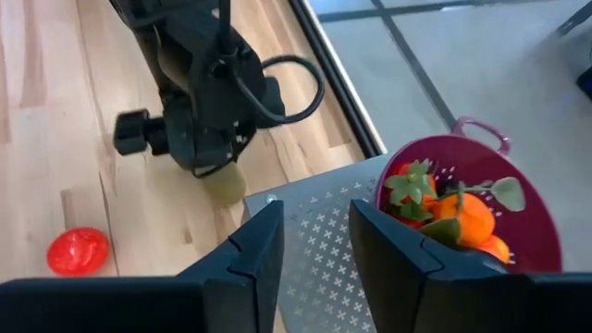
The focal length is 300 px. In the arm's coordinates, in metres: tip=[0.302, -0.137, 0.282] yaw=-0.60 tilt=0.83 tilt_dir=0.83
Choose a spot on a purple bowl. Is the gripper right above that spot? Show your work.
Purple bowl: at (546, 230)
Spot straight below the gripper: (265, 284)
Gap right in the picture ≈ 0.205 m
Gap up in the picture ≈ 0.026 m
Picture right, in the arm's axes = (cos(yaw), sin(yaw)) = (cos(-0.60), sin(-0.60)) = (0.825, -0.565)
Picture up, in the arm's axes = (-sin(yaw), cos(yaw)) = (0.565, 0.825)
Move = gap right × picture right + gap up × picture up = 0.205 × (0.825, -0.565) + 0.026 × (0.565, 0.825) = (0.184, -0.094) m
Goal = tip + move = (0.302, -0.137) + (0.184, -0.094) = (0.486, -0.231) m
Distance to move = √(0.184² + (-0.094)²) = 0.207 m
Lined up (within 0.02 m)? 0.207 ≥ 0.02, so no
